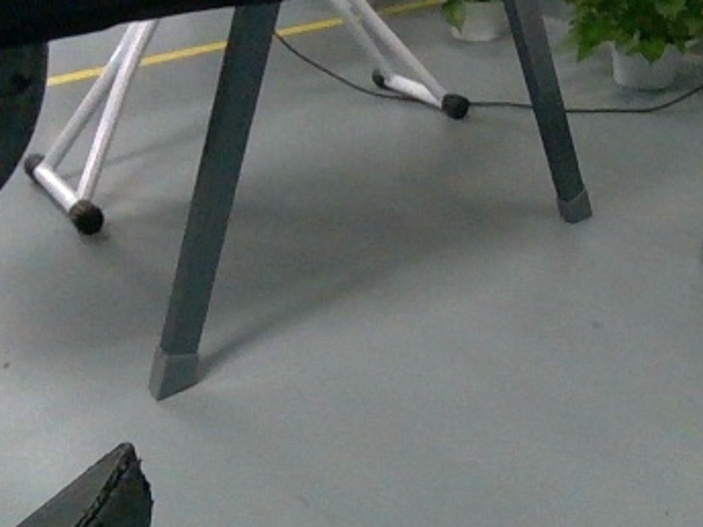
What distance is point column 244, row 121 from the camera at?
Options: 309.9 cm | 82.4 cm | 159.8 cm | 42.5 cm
82.4 cm
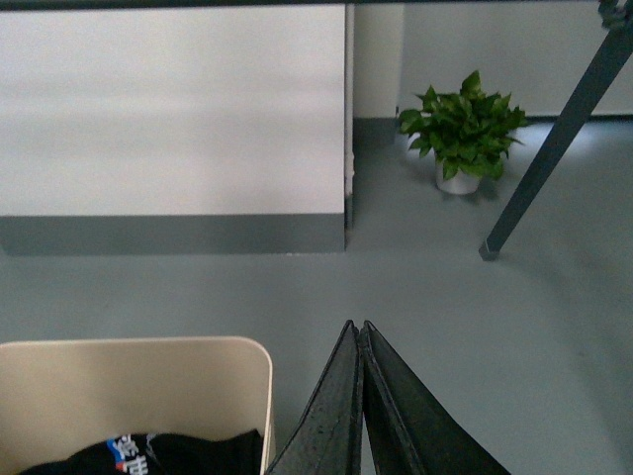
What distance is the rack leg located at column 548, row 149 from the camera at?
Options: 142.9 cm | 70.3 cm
70.3 cm
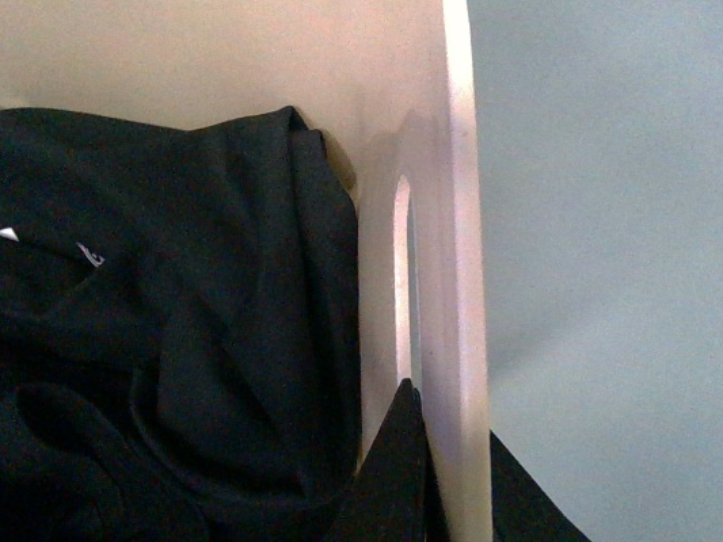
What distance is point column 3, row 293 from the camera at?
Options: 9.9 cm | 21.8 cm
21.8 cm
